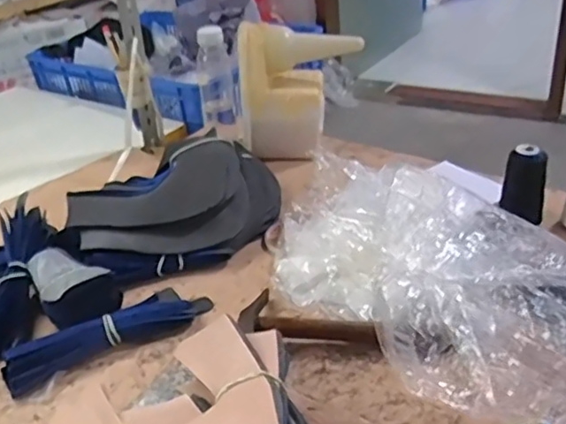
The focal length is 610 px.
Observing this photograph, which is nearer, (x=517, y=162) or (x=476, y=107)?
(x=517, y=162)

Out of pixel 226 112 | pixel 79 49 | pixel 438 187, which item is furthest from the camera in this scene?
pixel 79 49

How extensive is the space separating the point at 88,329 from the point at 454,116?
8.099 ft

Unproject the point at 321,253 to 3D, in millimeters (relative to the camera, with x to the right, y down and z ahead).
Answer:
(46, 51, 744)

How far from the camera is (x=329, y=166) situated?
0.799 m

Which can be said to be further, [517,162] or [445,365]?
[517,162]

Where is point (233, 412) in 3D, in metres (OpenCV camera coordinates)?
(-0.038, 0.152, 0.457)

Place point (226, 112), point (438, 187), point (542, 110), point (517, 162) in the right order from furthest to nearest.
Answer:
1. point (542, 110)
2. point (226, 112)
3. point (517, 162)
4. point (438, 187)

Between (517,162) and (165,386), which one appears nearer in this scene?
(165,386)

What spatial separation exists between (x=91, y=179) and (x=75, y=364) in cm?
39.6

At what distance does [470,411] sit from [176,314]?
32.0cm

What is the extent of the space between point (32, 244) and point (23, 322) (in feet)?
0.321

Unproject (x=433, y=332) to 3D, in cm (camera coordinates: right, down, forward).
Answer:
(13.8, 11.1, 56.9)

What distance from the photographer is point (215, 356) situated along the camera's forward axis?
1.745ft

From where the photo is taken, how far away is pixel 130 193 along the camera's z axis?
0.783 metres

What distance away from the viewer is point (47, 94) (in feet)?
4.361

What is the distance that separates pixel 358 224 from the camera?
28.95 inches

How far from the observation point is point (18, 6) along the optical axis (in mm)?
2132

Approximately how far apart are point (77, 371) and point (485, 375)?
39.2 centimetres

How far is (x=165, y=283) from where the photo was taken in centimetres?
72.9

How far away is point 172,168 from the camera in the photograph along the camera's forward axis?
797mm

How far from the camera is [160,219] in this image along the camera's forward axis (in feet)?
2.429

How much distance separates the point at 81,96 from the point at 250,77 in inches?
22.19
